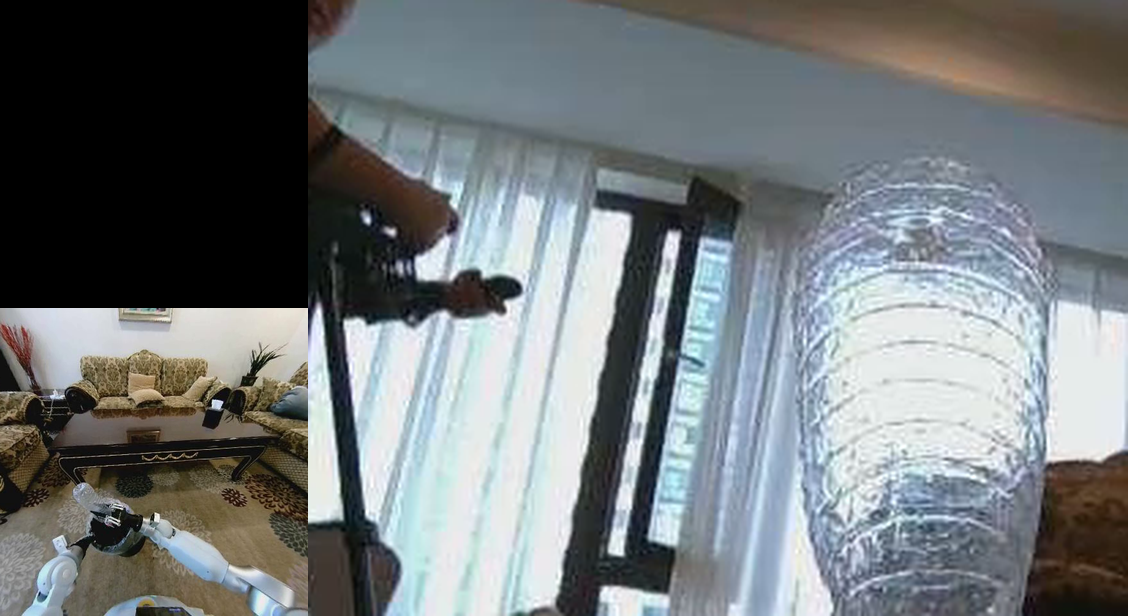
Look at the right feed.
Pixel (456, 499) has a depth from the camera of 3.73 meters.
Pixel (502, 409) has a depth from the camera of 3.84 meters.
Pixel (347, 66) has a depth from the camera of 3.88 meters.
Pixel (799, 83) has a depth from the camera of 3.38 meters.
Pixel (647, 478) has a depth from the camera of 3.81 meters.
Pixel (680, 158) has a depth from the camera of 4.01 meters.
